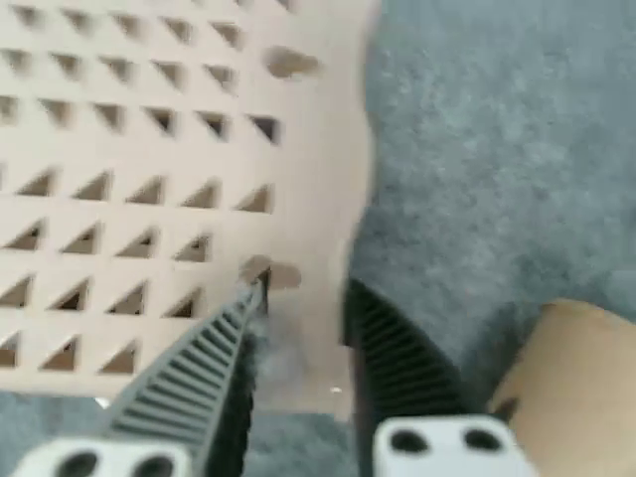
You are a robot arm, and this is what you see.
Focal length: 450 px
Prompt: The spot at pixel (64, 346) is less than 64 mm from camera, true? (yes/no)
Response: No.

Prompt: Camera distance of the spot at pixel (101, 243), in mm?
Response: Roughly 138 mm.

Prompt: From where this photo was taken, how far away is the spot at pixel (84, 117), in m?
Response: Roughly 0.142 m.

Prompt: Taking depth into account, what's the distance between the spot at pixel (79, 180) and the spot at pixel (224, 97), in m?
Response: Roughly 0.052 m.

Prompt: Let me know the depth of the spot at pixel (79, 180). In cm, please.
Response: Roughly 14.0 cm.

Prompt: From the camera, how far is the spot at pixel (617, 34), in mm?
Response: Roughly 174 mm.

